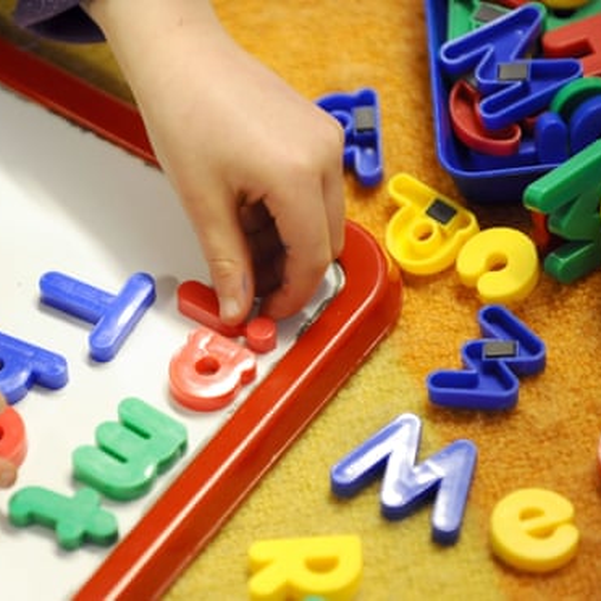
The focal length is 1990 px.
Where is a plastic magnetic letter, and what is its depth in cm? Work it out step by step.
Position in the image: (411, 475)
Edges: (348, 454), (466, 495)
Span in the image = √((466 − 348)² + (495 − 454)²) = 125 px
Real span ≈ 3.7 cm
Distance from the camera = focal length × real span ÷ span in the image = 1990 × 3.7 ÷ 125 = 58.9 cm
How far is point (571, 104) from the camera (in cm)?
64.2
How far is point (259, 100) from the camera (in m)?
0.608
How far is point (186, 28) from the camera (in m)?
0.631
